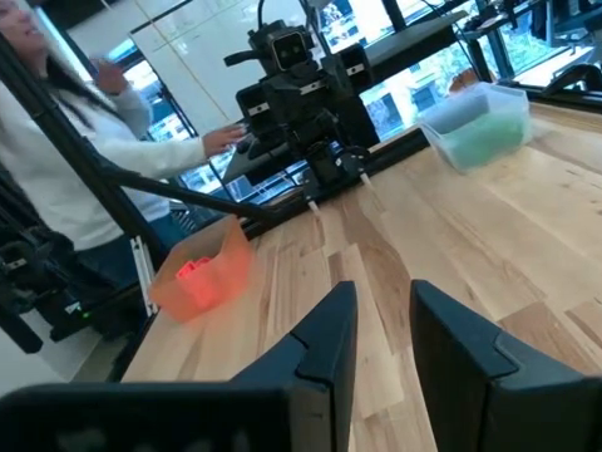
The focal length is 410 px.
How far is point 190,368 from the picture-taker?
0.50m

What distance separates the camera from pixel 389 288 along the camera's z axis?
1.391 feet

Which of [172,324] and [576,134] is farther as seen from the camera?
[172,324]

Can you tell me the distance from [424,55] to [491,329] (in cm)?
113.2

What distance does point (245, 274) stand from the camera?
0.65 metres

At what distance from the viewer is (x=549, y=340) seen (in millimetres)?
268

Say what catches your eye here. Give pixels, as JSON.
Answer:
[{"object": "white sleeve", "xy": [162, 157]}]

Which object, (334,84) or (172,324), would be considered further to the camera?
(172,324)

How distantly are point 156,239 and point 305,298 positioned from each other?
0.41 meters

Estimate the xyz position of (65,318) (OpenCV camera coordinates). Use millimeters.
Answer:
(-465, 184, 863)

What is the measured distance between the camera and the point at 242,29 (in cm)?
301.0

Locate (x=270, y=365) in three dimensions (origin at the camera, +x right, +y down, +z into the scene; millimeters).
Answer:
(-5, 22, 65)

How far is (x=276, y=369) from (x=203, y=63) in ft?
11.09

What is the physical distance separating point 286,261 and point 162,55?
300.8 cm

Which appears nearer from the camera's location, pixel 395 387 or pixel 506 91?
pixel 395 387

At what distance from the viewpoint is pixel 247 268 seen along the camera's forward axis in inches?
26.53

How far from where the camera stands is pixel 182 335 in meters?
0.59

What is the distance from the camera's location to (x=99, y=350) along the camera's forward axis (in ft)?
10.41
